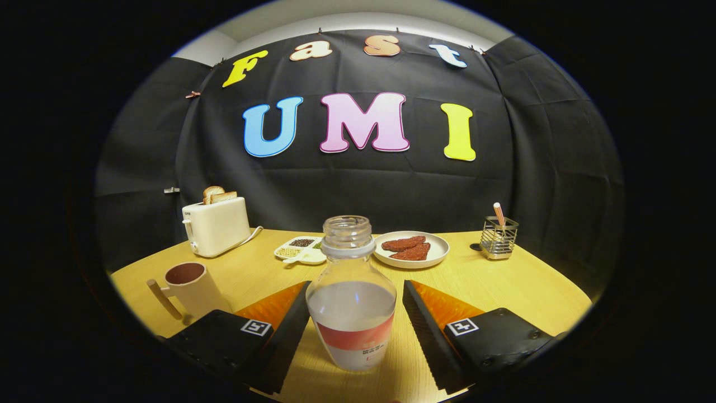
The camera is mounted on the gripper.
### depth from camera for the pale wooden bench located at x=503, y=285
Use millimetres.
236 mm.

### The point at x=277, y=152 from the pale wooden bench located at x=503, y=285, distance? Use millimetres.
874 mm.

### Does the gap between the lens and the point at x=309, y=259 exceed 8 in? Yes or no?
Yes.

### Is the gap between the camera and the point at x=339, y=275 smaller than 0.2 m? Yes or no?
Yes.

